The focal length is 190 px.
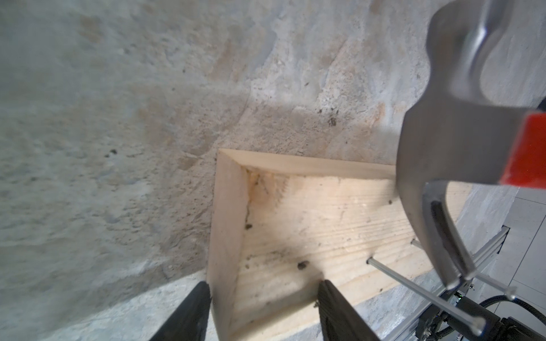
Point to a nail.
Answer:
[492, 283]

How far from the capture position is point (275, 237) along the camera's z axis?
0.069m

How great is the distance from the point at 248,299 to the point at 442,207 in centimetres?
9.1

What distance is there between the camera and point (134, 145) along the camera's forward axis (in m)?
0.074

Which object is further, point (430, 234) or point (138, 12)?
point (430, 234)

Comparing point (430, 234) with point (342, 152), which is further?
point (342, 152)

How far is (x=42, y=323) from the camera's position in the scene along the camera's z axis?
77 mm

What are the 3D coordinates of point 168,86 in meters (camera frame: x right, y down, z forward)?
(-0.037, -0.033, 0.074)

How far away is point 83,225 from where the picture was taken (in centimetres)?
7.4

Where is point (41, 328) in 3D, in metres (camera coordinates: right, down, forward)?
(-0.091, 0.057, 0.077)

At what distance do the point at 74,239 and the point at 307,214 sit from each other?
0.298ft

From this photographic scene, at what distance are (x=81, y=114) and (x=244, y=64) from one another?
6.3 centimetres

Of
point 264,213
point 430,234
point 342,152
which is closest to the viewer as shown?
point 264,213

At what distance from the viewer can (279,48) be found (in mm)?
90

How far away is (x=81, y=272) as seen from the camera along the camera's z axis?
0.256ft

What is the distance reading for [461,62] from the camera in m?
0.070

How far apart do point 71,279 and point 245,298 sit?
2.84 inches

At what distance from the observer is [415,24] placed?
12.6 cm
